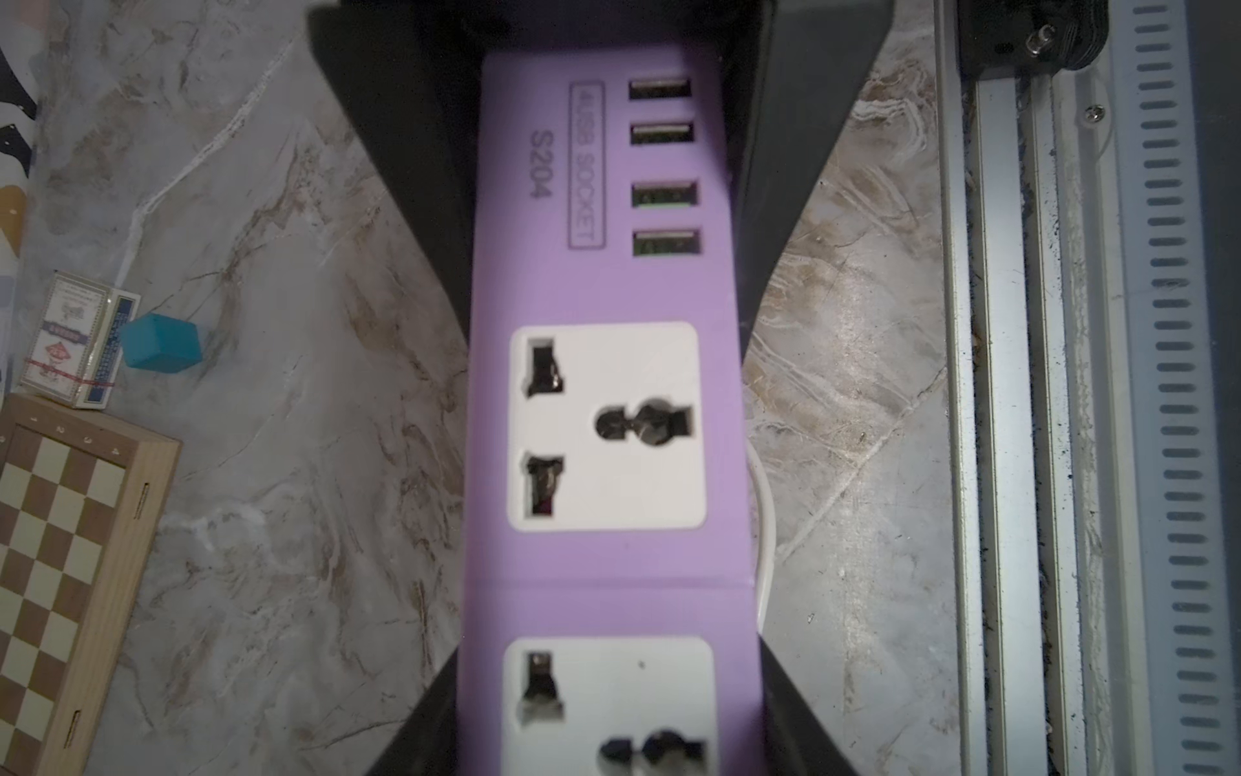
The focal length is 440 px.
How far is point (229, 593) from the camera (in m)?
0.31
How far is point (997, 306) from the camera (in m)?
0.26
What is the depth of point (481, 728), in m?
0.07
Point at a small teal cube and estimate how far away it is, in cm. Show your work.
Pixel: (157, 337)
Opposite edges: (160, 315), (160, 372)
Apparent size = 372 - 315 = 57 px
True size ~ 3.9 cm
Depth = focal length * true size / apparent size = 440 * 3.9 / 57 = 30.1 cm
